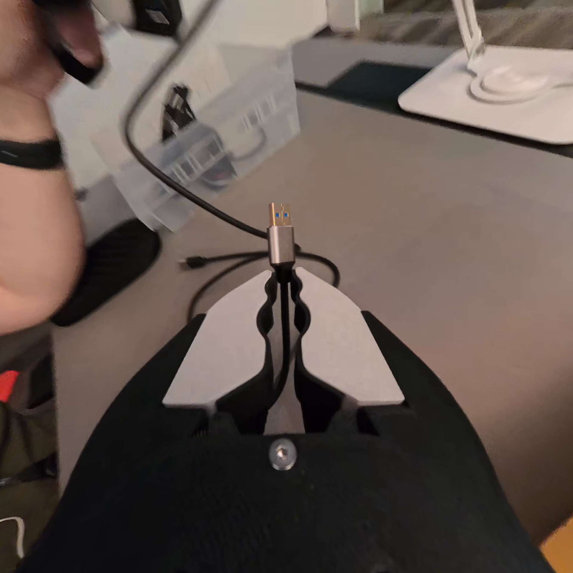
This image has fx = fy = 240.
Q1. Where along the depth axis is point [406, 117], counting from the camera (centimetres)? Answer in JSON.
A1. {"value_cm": 34.0}

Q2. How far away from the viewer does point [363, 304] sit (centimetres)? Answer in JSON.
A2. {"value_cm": 22.6}

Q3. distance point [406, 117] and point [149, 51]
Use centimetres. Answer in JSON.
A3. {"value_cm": 269.5}

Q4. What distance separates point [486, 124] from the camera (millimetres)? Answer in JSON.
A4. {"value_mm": 285}

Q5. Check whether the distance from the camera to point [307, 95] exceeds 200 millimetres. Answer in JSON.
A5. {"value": true}

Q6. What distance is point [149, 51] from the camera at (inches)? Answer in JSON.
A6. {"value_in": 78.0}

